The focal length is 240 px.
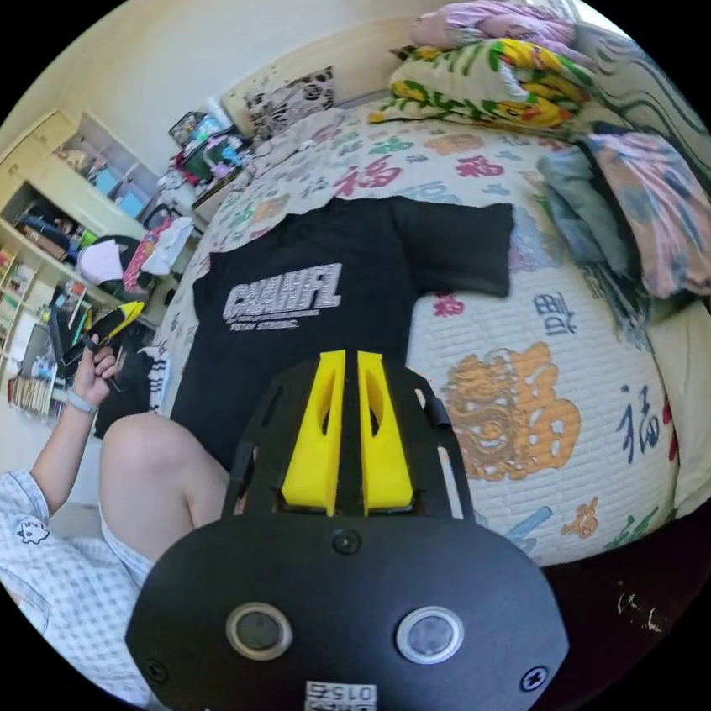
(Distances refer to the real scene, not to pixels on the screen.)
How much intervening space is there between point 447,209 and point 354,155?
595 millimetres

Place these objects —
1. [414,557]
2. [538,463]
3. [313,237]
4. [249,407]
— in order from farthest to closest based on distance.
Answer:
[313,237] > [249,407] > [538,463] > [414,557]

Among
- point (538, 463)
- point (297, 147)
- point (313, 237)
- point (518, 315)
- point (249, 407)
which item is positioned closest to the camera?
point (538, 463)

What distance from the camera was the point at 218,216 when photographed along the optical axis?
44.50 inches

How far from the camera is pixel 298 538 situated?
0.044 m

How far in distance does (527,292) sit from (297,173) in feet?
3.498

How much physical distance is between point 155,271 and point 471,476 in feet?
5.950

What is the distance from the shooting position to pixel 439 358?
345 millimetres

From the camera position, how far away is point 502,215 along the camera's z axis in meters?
0.372

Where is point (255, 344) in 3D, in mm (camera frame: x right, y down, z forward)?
(-226, -24, 507)

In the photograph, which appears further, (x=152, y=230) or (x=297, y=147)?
(x=152, y=230)

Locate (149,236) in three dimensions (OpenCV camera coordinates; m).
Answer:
(-1.673, -0.981, 1.320)

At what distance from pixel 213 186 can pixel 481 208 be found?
2150 millimetres

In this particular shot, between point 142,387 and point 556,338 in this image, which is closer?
point 556,338

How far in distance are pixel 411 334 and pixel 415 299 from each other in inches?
2.63

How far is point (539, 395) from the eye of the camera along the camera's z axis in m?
0.269

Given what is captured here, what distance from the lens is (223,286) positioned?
675 mm

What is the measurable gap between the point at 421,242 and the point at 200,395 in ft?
2.077

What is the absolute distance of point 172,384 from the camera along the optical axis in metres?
0.627

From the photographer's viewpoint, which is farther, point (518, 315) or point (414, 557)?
point (518, 315)

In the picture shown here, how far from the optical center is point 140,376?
23.09 inches

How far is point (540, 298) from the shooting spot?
0.313 metres

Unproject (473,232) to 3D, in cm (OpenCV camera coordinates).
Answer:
(22.9, -23.6, 38.8)
